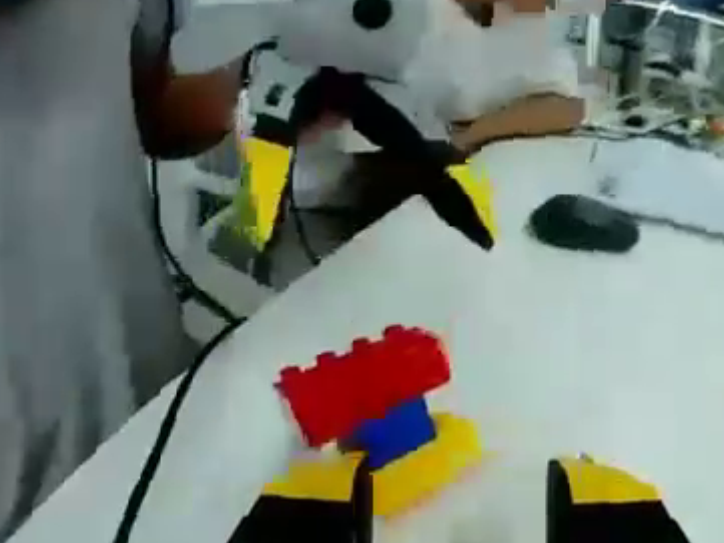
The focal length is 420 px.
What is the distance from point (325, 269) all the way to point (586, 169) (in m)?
0.39

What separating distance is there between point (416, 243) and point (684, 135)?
0.74m

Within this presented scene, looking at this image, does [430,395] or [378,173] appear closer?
[430,395]

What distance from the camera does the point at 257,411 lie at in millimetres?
213

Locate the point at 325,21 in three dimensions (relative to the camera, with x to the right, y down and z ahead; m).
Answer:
(-0.026, -0.133, 0.200)

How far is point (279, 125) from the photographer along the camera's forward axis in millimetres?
181

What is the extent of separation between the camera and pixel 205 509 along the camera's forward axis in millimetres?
163

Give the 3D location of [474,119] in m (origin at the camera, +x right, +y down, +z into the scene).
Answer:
(0.165, -0.235, 0.602)

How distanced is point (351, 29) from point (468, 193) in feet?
0.37

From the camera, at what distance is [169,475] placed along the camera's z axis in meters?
0.18

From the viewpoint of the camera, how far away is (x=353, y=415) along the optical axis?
147mm

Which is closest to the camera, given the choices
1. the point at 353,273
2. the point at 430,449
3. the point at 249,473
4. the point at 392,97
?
the point at 430,449

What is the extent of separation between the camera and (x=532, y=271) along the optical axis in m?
0.30

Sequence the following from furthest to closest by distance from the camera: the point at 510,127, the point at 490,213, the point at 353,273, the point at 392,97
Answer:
the point at 510,127, the point at 353,273, the point at 392,97, the point at 490,213

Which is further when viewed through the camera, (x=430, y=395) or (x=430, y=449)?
(x=430, y=395)

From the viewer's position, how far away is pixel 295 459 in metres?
0.19

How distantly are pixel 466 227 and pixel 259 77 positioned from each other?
0.13m

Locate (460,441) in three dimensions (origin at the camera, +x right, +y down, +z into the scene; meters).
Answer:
(0.038, 0.071, 0.163)

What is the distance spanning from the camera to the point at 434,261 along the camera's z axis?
324 mm

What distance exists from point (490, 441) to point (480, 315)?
3.89 inches

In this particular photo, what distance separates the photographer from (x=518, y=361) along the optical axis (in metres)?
0.23

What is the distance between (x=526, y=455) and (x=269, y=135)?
18.4cm

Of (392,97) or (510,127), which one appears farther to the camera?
(510,127)
